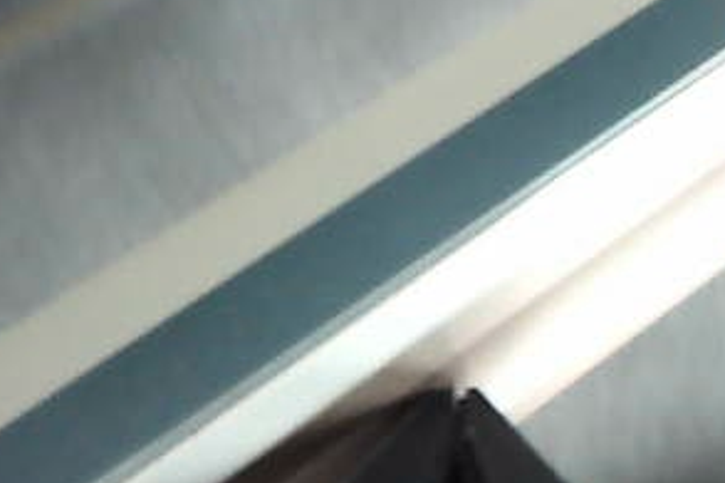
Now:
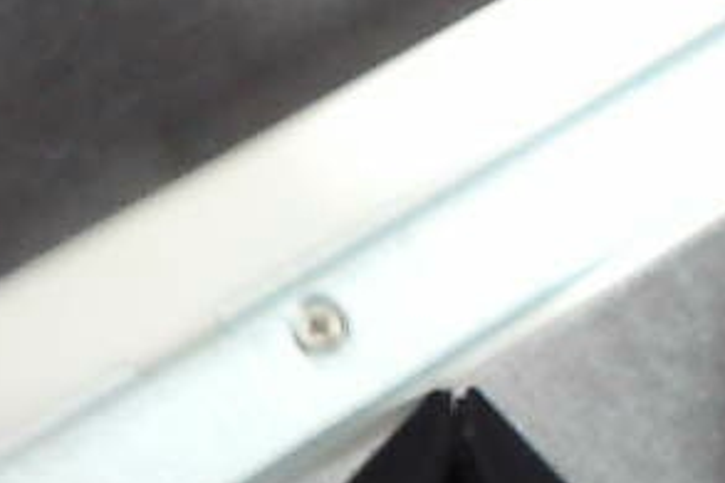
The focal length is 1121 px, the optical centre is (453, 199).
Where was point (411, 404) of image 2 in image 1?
moved
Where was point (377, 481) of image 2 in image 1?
on the gripper
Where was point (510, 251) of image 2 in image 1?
out of view
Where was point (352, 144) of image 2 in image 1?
out of view
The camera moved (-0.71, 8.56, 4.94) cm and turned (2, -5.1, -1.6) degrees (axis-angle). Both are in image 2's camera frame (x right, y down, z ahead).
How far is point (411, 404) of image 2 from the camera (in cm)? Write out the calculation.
Match in image 1: it moved, so can't triangulate
Depth by eye ≈ 13.3 cm
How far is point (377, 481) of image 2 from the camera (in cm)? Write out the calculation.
Match in image 1: it moves with the camera, so can't triangulate
Depth by eye ≈ 10.6 cm
